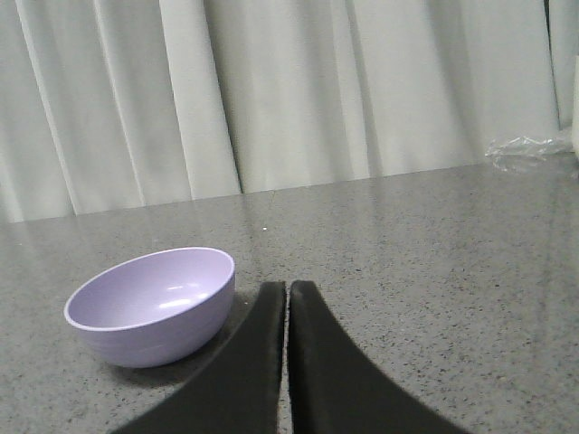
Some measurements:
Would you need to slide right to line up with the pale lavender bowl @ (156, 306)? no
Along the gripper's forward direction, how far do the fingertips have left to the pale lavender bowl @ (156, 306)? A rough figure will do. approx. 25 cm
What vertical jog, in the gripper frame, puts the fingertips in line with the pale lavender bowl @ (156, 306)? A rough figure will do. 16 cm down
